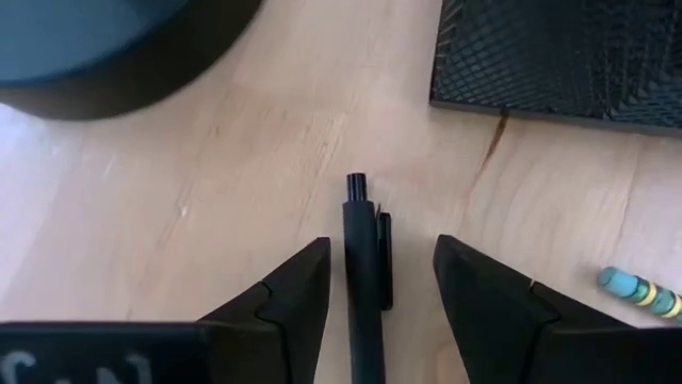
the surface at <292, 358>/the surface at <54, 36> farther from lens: the surface at <54, 36>
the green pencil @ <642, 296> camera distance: 93 mm
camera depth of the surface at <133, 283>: 114 mm
